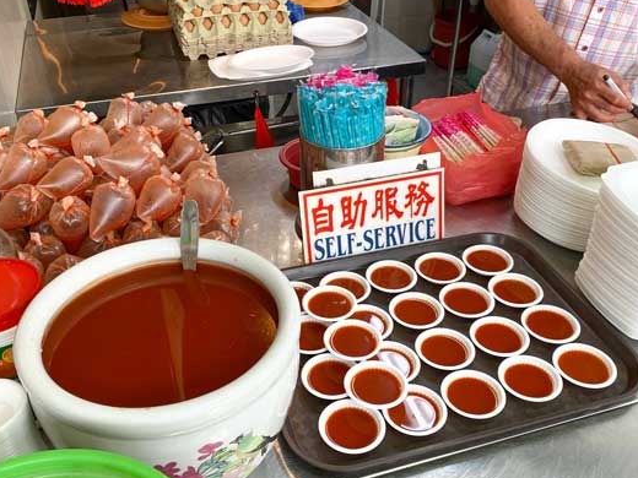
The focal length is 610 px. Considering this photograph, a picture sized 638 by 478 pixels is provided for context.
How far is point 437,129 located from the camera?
4.92 ft

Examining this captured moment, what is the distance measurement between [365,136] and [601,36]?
4.28ft

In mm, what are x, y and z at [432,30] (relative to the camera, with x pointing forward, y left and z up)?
(5252, -968, 1786)

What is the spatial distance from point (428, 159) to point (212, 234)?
443 millimetres

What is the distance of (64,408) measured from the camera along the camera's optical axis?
24.7 inches

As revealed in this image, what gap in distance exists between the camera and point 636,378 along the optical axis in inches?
37.5

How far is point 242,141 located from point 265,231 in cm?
81

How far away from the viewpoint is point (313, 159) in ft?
3.91

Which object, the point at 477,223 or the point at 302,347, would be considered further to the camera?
the point at 477,223

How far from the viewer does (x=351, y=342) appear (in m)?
1.01

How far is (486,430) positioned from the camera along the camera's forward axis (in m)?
0.87

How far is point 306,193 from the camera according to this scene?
3.60 feet

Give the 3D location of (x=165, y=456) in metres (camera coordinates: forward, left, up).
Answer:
(0.66, 0.16, -0.23)

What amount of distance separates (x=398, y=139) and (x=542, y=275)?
1.37 ft

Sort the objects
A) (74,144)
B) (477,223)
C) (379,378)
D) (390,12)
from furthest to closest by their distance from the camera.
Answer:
(390,12) → (477,223) → (74,144) → (379,378)

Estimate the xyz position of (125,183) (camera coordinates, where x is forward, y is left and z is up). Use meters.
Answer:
(1.02, 0.32, 0.09)

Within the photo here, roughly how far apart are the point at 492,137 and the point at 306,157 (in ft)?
1.65

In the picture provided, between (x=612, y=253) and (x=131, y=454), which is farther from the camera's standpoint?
(x=612, y=253)

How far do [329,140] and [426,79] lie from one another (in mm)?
4230

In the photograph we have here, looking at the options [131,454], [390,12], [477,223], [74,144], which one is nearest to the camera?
[131,454]

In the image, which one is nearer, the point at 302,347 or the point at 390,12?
the point at 302,347

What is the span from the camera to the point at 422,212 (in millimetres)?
1213

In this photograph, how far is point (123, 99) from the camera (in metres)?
1.28
